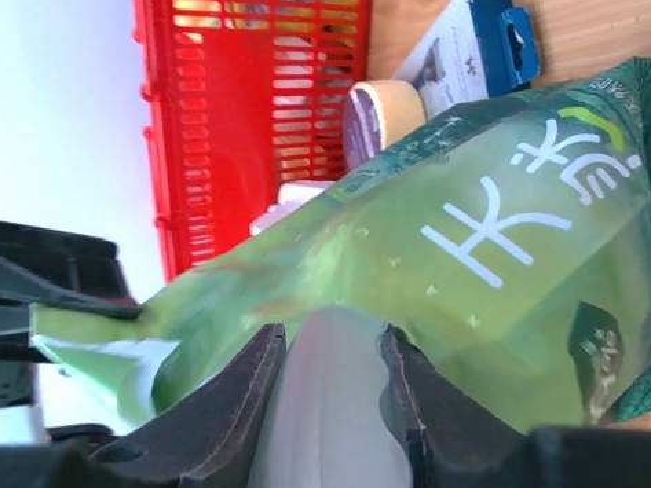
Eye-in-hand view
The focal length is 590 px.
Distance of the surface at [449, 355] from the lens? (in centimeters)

14.1cm

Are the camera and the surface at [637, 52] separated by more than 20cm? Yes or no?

Yes

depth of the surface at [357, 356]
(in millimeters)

113mm

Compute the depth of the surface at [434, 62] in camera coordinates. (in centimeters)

46.1cm

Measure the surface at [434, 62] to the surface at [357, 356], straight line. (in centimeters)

39.1cm

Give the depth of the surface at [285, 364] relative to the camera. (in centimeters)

11.5cm

